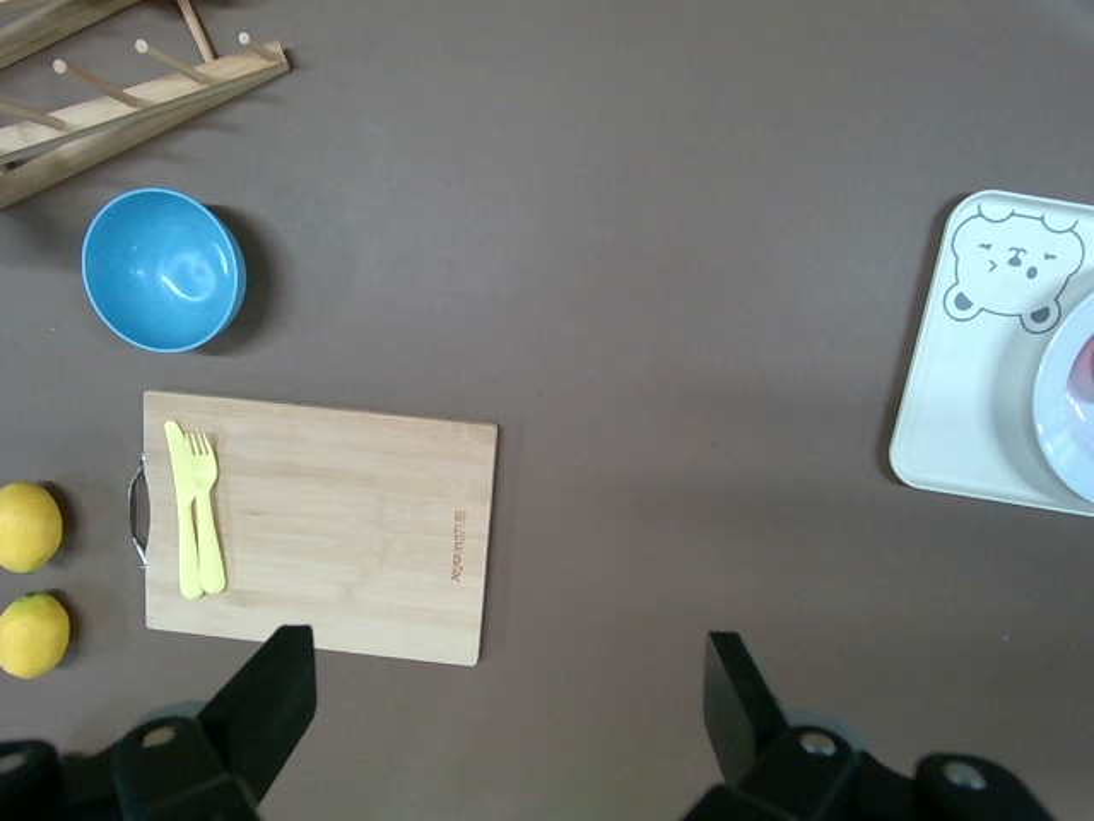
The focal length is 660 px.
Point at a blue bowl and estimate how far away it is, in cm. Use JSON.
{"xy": [164, 272], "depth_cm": 58.8}
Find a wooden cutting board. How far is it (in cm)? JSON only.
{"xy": [354, 512], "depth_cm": 62.2}
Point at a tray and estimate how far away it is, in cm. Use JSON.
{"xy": [963, 435], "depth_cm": 60.0}
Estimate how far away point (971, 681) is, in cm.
64.1
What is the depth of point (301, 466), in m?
0.62
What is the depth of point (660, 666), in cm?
65.0
